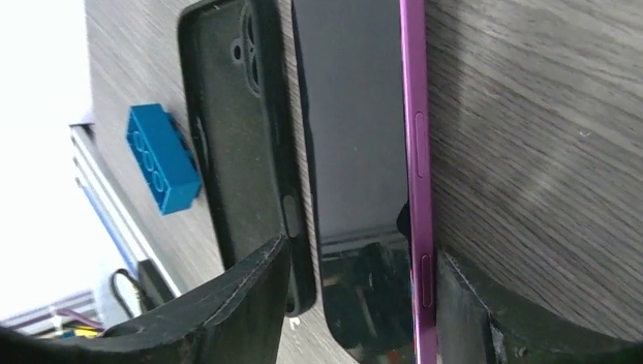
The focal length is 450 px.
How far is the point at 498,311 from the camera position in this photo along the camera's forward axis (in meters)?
0.08

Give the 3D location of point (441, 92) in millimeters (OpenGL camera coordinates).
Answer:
(37, 27, -135)

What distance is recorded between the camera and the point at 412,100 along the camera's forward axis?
0.413 feet

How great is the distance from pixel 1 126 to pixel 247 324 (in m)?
0.51

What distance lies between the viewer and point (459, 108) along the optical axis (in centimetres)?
13.1

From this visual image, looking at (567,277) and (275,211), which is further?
(275,211)

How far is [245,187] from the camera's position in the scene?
0.23 metres

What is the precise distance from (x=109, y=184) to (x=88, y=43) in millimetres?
136

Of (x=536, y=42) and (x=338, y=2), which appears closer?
(x=536, y=42)

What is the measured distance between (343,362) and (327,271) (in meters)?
0.05

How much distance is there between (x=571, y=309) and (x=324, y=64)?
110 mm

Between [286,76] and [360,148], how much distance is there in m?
0.06

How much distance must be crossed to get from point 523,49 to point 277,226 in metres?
0.14

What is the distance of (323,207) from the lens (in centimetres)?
17.9

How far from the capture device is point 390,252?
145 millimetres

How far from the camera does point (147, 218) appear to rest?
0.40m

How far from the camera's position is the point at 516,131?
0.12 metres

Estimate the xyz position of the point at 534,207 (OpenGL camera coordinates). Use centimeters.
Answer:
(5.9, -0.7, -11.8)

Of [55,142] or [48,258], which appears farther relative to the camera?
[48,258]

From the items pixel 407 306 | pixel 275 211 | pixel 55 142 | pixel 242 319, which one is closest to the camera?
pixel 242 319

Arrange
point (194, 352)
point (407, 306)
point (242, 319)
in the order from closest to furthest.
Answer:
point (194, 352), point (242, 319), point (407, 306)

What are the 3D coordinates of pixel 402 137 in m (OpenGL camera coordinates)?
(0.024, 0.013, -0.130)

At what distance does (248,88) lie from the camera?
0.21 metres
